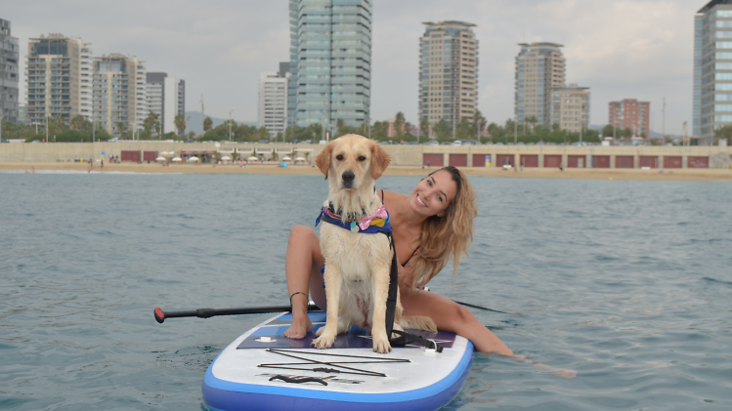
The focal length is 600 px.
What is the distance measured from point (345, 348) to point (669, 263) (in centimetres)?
1091

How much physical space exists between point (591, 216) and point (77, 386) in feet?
80.8

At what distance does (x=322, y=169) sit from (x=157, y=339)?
3472mm

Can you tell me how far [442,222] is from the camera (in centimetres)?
564

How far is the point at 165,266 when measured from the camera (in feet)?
38.9

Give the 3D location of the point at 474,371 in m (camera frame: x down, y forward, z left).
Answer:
(1.57, 5.71, -1.03)

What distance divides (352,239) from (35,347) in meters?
4.00

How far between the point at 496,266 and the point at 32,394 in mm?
9569

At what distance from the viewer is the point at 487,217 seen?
2610 centimetres

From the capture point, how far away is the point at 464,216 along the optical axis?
5.42m

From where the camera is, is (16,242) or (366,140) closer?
(366,140)

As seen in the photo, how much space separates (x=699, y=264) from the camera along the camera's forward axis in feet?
43.0

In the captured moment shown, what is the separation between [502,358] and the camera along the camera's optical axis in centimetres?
622

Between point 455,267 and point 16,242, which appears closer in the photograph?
point 455,267

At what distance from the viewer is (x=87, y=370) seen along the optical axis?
18.7 ft

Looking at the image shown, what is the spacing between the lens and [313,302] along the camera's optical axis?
6414mm

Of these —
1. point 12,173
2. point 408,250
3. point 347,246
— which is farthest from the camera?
point 12,173

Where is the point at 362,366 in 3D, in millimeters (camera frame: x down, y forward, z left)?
(1184, 4434, 29)

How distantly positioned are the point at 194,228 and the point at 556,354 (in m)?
14.6

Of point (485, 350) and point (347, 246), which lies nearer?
point (347, 246)

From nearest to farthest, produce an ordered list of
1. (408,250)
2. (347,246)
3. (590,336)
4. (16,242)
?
(347,246), (408,250), (590,336), (16,242)

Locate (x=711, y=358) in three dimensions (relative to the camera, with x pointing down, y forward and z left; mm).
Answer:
(1608, 6332, -3624)

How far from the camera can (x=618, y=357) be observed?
639 centimetres
